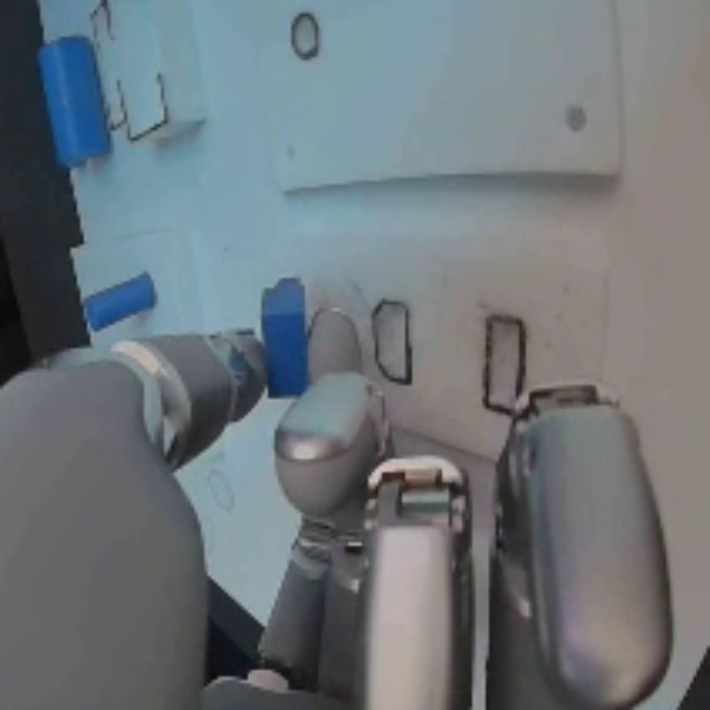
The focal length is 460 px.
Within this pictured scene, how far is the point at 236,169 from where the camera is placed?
180 millimetres

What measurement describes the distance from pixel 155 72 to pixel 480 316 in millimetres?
147

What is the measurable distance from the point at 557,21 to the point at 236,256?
14.5cm

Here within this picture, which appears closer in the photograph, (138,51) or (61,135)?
(138,51)

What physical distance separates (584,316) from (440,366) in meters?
0.046

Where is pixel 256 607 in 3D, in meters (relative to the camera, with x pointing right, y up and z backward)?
(-0.064, -0.140, -0.288)

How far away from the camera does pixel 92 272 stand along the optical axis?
26.4 cm

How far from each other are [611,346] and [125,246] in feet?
0.765

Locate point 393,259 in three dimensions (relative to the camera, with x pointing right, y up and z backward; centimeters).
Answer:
(1.2, 2.4, -14.3)

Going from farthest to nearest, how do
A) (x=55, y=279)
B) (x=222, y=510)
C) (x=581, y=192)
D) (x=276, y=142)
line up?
1. (x=55, y=279)
2. (x=222, y=510)
3. (x=276, y=142)
4. (x=581, y=192)

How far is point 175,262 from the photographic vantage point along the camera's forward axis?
210 mm

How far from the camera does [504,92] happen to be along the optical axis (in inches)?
4.29

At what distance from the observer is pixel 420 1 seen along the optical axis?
113mm

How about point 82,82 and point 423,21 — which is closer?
point 423,21

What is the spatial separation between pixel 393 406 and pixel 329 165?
68mm

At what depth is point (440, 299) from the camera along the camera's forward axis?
0.448 feet

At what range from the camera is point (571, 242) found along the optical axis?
11.5 cm

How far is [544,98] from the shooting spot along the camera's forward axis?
0.104m

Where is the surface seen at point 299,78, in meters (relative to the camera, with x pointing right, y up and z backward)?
(-0.015, 0.074, -0.143)

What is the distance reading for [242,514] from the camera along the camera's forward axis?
262 mm

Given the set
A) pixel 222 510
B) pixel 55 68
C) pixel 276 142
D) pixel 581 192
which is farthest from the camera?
pixel 222 510

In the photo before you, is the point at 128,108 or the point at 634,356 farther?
the point at 128,108

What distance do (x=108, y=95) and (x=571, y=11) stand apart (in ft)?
0.698
